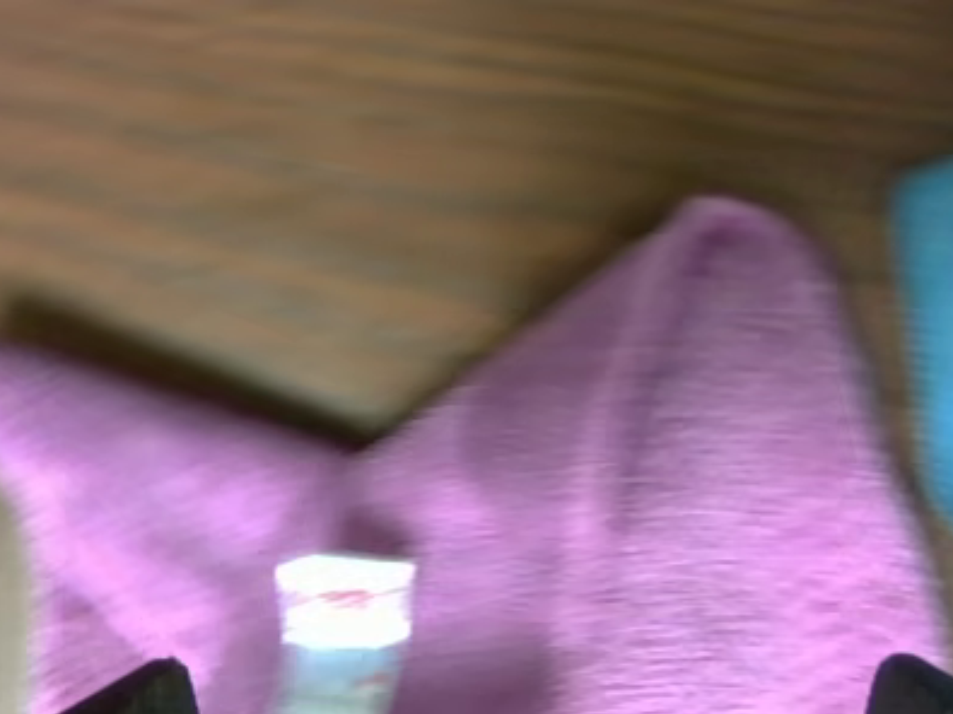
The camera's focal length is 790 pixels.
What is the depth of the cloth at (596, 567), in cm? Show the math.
Physical size ≈ 21.7 cm
Edges: (35, 668), (902, 513)
Size in pixels = √((902 − 35)² + (668 − 513)²) = 881 px
Distance from the camera = focal length × physical size ÷ size in pixels = 790 × 21.7 ÷ 881 = 19.5 cm
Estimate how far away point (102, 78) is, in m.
0.176
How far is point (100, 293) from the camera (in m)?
0.183
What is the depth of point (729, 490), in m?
0.188
